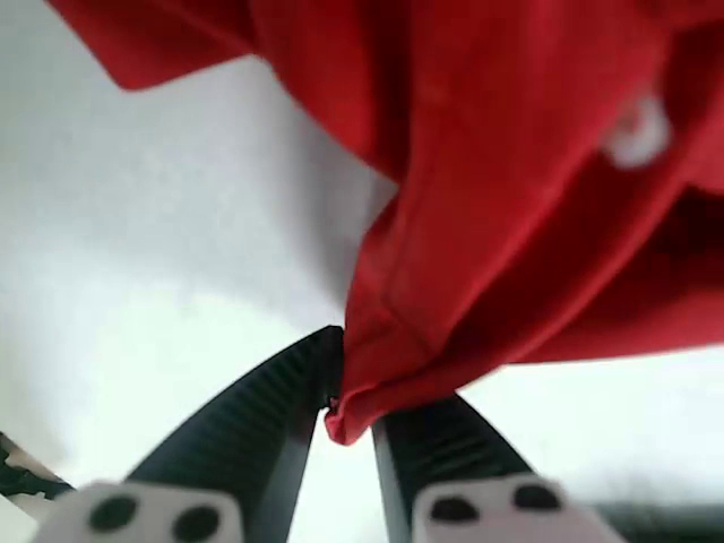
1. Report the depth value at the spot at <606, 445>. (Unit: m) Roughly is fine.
Roughly 0.13 m from the viewpoint.
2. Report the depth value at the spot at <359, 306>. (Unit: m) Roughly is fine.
Roughly 0.12 m from the viewpoint.
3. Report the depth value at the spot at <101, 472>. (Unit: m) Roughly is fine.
Roughly 0.19 m from the viewpoint.
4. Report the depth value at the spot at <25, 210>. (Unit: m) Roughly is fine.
Roughly 0.13 m from the viewpoint.
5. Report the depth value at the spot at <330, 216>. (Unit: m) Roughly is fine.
Roughly 0.11 m from the viewpoint.
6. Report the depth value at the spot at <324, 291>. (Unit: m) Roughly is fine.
Roughly 0.12 m from the viewpoint.
